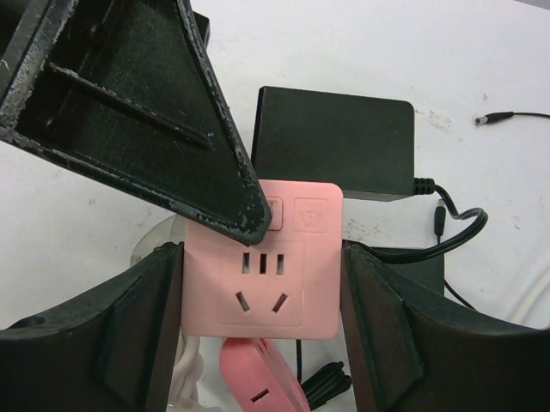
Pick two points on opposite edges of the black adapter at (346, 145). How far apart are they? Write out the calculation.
True size ≈ 6.9 cm
Edges: (254, 136), (412, 153)
Size in pixels = √((412 − 254)² + (153 − 136)²) = 159 px
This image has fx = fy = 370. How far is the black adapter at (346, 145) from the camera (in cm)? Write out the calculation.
Distance from the camera = focal length × true size / size in pixels = 370 × 6.9 / 159 = 16.1 cm
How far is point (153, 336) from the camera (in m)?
0.10
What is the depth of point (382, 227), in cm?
30.8
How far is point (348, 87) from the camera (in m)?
0.39
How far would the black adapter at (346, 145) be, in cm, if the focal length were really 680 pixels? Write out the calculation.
Distance from the camera = focal length × true size / size in pixels = 680 × 6.9 / 159 = 29.5 cm
